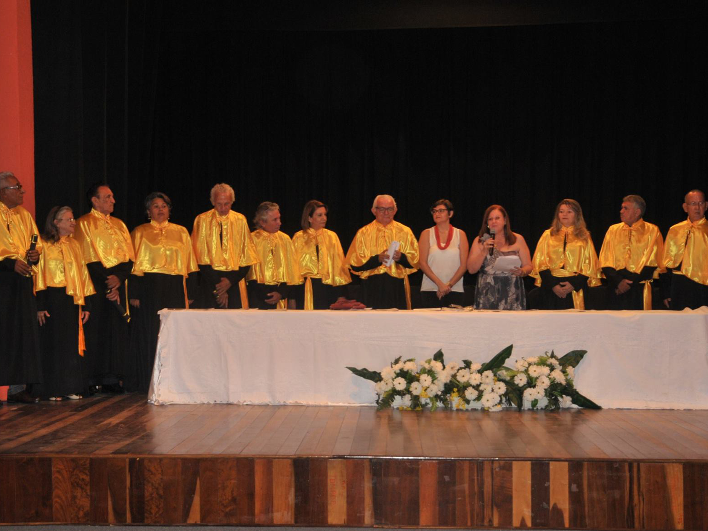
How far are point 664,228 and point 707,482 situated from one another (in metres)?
5.60

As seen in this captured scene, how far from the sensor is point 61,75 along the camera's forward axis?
21.2 ft

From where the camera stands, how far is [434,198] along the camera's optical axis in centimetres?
874

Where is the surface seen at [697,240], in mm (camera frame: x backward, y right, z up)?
(-6504, 2944, 215)

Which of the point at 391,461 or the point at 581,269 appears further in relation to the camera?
the point at 581,269

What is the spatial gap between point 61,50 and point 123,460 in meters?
4.40

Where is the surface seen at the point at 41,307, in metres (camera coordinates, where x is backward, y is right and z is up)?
(-5.76, -2.38, -0.32)

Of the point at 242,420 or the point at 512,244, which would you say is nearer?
the point at 242,420

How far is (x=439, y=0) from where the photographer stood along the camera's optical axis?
804cm

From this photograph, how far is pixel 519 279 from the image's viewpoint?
5.90 m

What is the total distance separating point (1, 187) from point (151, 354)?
176 cm

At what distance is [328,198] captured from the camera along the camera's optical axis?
348 inches

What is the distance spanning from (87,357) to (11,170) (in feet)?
5.26

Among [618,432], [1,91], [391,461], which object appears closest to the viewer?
[391,461]

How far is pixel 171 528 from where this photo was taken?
3.30 meters

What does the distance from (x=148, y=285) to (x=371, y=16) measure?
384 centimetres

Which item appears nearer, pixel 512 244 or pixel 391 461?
pixel 391 461

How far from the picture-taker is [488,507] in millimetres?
3275

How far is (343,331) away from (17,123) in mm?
3203

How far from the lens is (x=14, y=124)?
6.02m

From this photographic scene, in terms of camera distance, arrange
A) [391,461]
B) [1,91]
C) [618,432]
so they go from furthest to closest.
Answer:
[1,91] > [618,432] > [391,461]

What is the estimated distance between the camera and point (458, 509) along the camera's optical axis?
3284 millimetres

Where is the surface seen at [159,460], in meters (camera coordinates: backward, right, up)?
(-3.38, -0.87, -0.87)
